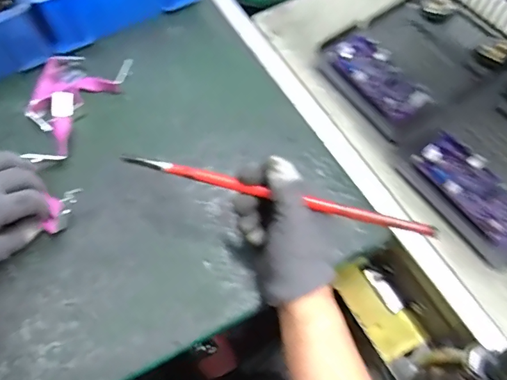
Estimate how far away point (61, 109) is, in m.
0.497
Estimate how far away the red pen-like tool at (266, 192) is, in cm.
37.0
